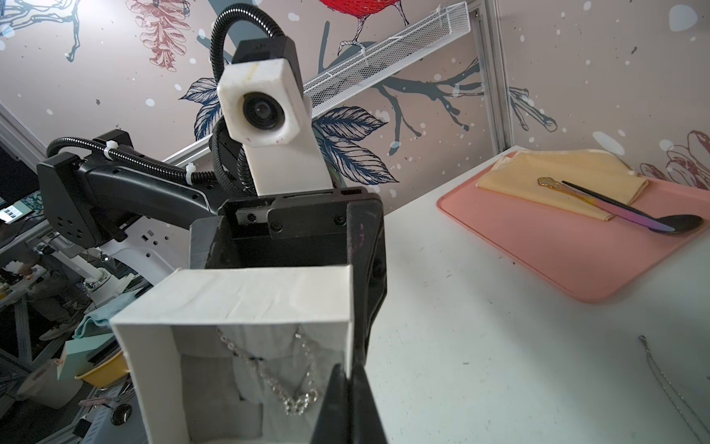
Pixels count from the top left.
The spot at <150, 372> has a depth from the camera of 9.1 cm.
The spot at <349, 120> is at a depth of 69.6 cm.
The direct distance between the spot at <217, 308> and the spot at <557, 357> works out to 42.6 cm.
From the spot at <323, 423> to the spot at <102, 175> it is 34.4 cm.
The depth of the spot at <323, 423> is 6.8 cm.
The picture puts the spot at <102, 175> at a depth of 27.7 cm.
